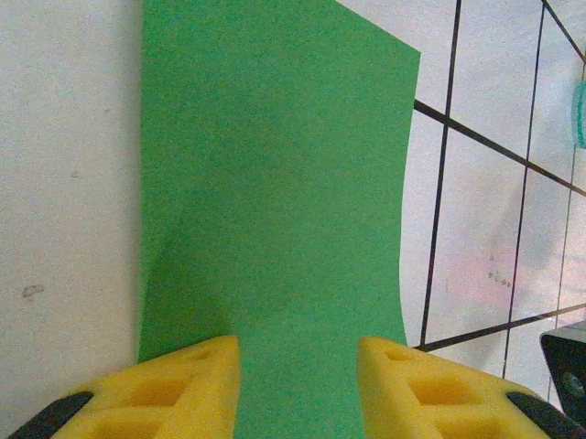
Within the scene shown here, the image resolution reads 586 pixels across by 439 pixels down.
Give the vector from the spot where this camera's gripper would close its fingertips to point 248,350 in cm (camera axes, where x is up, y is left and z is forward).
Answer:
(-0.1, 1.3, 0.5)

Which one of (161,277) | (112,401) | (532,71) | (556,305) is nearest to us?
(112,401)

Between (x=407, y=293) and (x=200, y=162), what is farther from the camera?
(x=407, y=293)

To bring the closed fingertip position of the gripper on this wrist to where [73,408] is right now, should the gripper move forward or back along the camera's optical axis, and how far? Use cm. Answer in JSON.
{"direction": "back", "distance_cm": 3.5}

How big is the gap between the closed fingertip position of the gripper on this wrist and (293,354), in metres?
0.017

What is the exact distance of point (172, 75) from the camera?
8.1 centimetres

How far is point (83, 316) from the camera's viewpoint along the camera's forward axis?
0.239 ft

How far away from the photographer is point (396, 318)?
14.2 cm

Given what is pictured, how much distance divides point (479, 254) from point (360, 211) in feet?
0.324

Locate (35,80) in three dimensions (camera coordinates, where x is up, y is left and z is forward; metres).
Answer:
(0.026, 0.047, 0.065)

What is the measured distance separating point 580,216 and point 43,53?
38.2cm

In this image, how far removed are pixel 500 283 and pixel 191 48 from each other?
20.4 cm

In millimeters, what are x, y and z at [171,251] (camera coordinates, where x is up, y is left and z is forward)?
(-7, 28, 83)

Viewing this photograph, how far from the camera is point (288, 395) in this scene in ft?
0.359

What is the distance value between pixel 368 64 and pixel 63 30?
89mm

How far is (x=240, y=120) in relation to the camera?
9.2 cm

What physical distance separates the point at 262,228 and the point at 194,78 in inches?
1.61

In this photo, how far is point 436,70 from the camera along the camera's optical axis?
149 mm

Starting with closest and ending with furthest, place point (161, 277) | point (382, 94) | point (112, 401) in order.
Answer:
point (112, 401), point (161, 277), point (382, 94)

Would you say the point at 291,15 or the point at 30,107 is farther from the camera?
the point at 291,15

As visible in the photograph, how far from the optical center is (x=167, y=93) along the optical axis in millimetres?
80

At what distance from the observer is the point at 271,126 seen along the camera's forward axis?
3.88 inches

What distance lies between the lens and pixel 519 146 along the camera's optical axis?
0.690ft

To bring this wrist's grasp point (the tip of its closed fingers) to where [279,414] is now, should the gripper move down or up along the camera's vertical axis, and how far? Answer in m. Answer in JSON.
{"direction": "down", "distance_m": 0.024}

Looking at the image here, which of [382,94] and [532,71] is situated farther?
[532,71]

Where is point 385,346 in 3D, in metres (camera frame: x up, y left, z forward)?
(-0.029, -0.022, 0.083)

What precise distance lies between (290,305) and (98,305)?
0.052 meters
